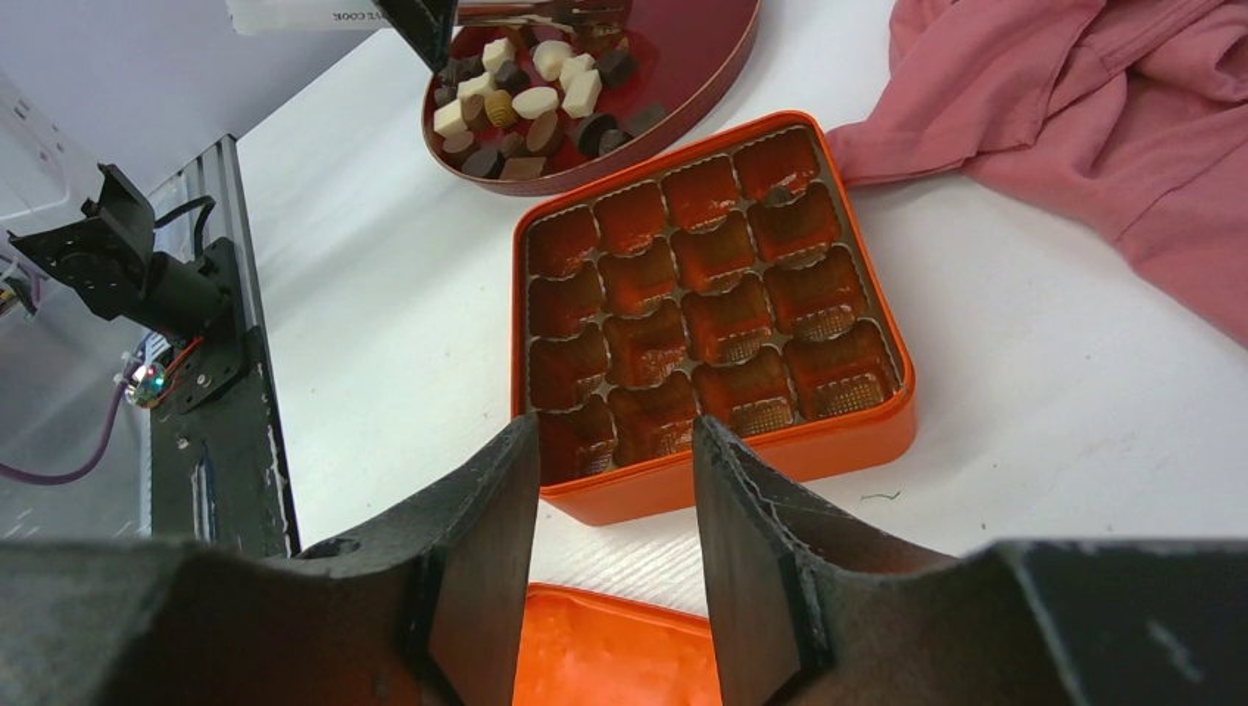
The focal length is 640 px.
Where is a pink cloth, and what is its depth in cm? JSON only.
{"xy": [1072, 96], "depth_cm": 31.8}
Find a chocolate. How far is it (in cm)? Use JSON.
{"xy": [483, 165], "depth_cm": 48.9}
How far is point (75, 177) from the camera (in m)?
0.442
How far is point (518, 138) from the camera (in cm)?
49.0
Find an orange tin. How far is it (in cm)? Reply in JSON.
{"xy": [699, 305], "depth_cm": 33.8}
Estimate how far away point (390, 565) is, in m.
0.061
